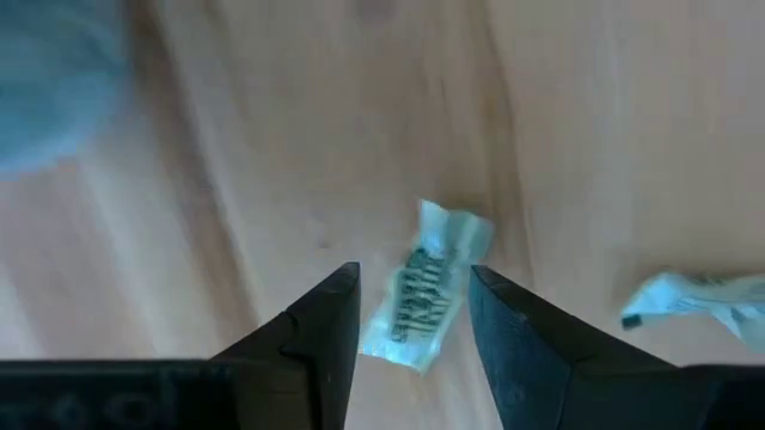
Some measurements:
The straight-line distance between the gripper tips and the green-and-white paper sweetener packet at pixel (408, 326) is 3.1 cm.
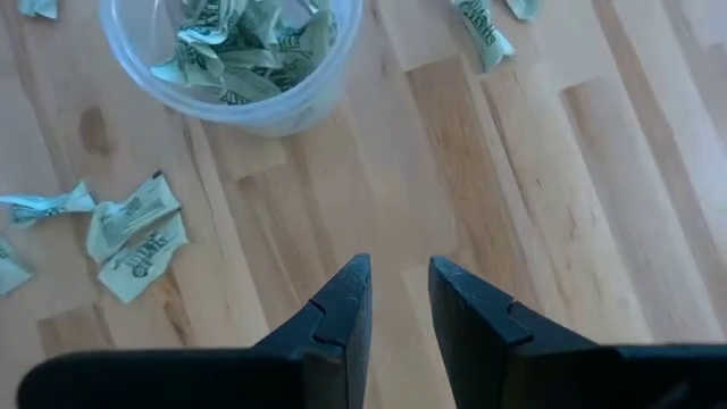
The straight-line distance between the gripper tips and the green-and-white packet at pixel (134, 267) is 19.3 cm.
